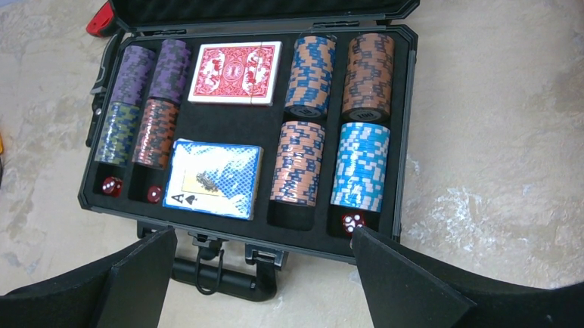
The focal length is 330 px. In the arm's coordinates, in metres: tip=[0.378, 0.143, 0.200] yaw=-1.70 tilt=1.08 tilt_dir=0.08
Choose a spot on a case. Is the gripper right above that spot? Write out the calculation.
Case: pixel (202, 4)
Spot straight below the gripper: (322, 241)
Error right in the image ≈ -0.115 m
Error up in the image ≈ 0.252 m
Image right, in the arm's axes = (cos(yaw), sin(yaw)) = (cos(-1.70), sin(-1.70)) = (-0.129, -0.992)
Image up, in the arm's axes = (-sin(yaw), cos(yaw)) = (0.992, -0.129)
Move = error right × image right + error up × image up = -0.115 × (-0.129, -0.992) + 0.252 × (0.992, -0.129) = (0.265, 0.082) m
Goal = tip + move = (0.378, 0.143) + (0.265, 0.082) = (0.643, 0.225) m
Length of the move = √(0.265² + 0.082²) = 0.277 m
Lined up (within 0.02 m)? 0.277 ≥ 0.02, so no
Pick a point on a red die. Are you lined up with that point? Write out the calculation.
Red die: pixel (113, 184)
Spot straight below the gripper: (322, 241)
Error right in the image ≈ -0.227 m
Error up in the image ≈ 0.064 m
Image right, in the arm's axes = (cos(yaw), sin(yaw)) = (cos(-1.70), sin(-1.70)) = (-0.129, -0.992)
Image up, in the arm's axes = (-sin(yaw), cos(yaw)) = (0.992, -0.129)
Move = error right × image right + error up × image up = -0.227 × (-0.129, -0.992) + 0.064 × (0.992, -0.129) = (0.093, 0.217) m
Goal = tip + move = (0.378, 0.143) + (0.093, 0.217) = (0.471, 0.360) m
Length of the move = √(0.093² + 0.217²) = 0.236 m
Lined up (within 0.02 m)? 0.236 ≥ 0.02, so no
